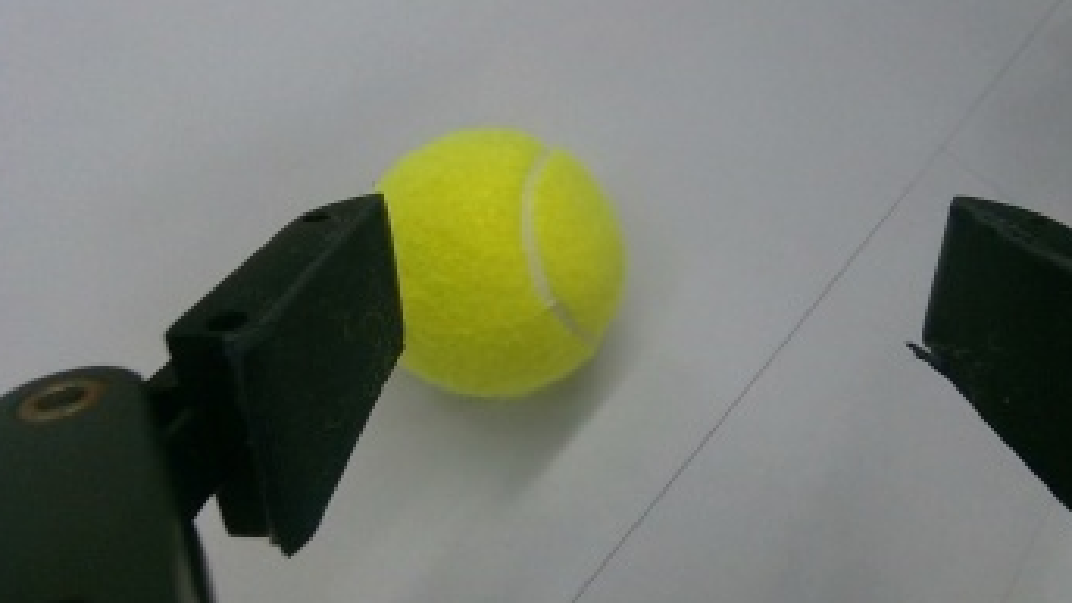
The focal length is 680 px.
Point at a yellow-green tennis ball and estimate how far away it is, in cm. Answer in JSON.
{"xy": [498, 210], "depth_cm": 14.3}
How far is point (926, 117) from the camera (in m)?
0.271
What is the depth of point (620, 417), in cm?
19.4
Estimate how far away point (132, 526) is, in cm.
5.2
